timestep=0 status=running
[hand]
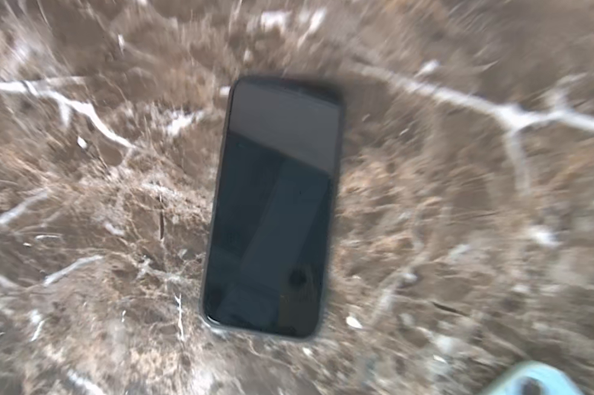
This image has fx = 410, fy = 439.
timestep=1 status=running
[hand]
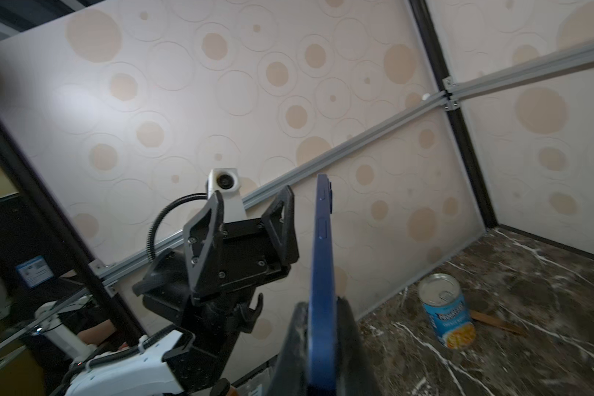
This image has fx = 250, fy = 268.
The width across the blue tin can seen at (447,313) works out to eight centimetres.
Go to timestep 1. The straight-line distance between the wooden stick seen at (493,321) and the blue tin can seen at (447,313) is thirteen centimetres.
